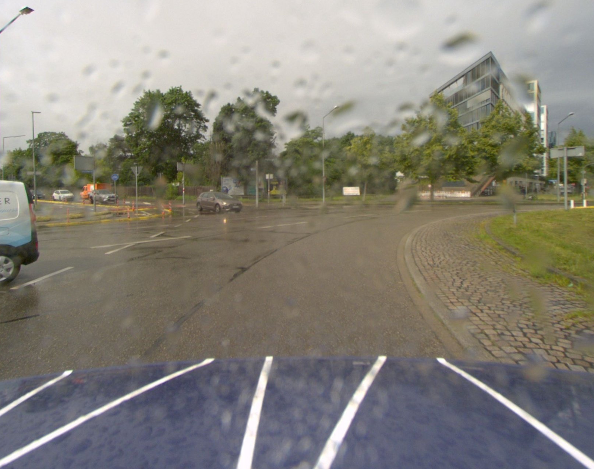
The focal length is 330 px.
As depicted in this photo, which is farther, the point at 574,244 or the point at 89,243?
the point at 89,243

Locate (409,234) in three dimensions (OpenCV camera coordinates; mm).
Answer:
(3720, -50, 11732)

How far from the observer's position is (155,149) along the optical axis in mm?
55505

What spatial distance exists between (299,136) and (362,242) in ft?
220

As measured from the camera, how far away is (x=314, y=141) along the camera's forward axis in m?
65.5

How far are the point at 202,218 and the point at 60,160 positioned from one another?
62483 millimetres

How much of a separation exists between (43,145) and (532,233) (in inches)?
3658

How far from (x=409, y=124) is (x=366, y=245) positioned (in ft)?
122

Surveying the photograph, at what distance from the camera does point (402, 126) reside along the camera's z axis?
43.7 meters

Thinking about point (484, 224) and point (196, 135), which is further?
point (196, 135)

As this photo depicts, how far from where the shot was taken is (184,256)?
828cm

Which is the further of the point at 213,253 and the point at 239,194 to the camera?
the point at 239,194

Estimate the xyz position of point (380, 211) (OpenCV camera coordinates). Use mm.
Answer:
(5588, -1661, 23371)

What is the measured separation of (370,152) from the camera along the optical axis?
37013 millimetres

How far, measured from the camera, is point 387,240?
10.5 meters

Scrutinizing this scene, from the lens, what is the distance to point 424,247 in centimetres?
919

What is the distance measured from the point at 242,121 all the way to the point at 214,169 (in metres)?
7.55

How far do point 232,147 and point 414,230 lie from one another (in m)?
41.6

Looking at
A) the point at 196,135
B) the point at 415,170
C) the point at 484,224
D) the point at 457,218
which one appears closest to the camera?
the point at 484,224

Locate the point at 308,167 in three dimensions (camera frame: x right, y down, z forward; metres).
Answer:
(1.80, -11.39, 56.58)

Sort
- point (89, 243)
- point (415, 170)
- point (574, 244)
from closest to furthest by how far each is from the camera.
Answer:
point (574, 244), point (89, 243), point (415, 170)

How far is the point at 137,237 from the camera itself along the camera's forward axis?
11732mm

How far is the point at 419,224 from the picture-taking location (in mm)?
14892
